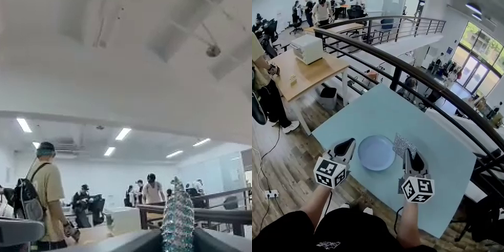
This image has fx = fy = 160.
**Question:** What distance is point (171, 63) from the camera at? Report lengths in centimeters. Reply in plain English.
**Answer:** The camera is 319 cm from point (171, 63).

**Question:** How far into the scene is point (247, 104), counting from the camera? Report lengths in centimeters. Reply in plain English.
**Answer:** 370 cm or so.

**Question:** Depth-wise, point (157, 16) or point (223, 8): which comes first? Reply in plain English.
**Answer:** Point (223, 8), by the look of it.

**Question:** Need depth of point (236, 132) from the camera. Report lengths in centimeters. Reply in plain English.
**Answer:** I'd estimate 317 cm.

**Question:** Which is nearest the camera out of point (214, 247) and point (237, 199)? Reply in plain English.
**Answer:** That would be point (214, 247).

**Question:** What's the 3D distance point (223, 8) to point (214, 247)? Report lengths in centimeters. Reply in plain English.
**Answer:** Estimated: 275 cm.

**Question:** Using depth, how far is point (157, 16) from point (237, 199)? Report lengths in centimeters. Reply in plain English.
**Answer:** The distance is about 413 cm.

